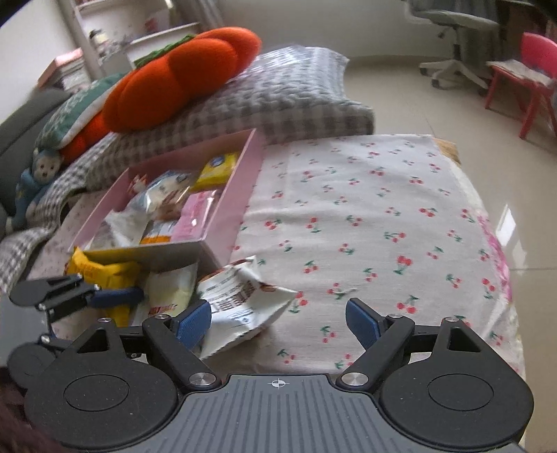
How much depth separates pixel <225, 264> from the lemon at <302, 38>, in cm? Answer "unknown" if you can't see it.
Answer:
unknown
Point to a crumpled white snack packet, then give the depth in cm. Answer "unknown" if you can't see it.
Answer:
<243, 307>, 17.6 centimetres
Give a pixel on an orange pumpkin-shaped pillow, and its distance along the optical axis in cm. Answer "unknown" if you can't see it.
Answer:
<181, 76>, 35.2 centimetres
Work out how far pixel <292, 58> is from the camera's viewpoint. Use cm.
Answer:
52.8
